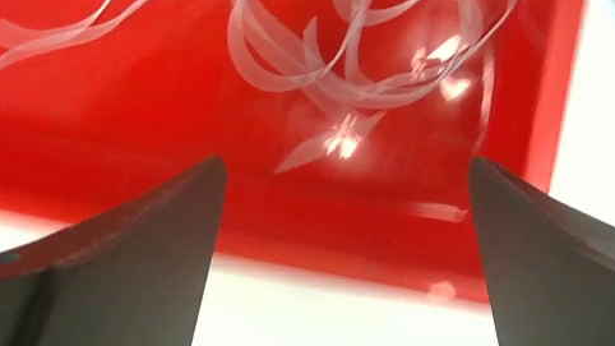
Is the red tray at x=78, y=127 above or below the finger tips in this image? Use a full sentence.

The red tray at x=78, y=127 appears above the finger tips in the image.

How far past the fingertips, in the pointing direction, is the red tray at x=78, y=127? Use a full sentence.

Projected onto the approach axis, the distance from the fingertips to the red tray at x=78, y=127 comes to 12.2 centimeters.

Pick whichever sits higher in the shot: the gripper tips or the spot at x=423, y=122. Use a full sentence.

The spot at x=423, y=122 is higher in the shot.

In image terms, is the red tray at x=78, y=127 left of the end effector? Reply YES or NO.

YES.

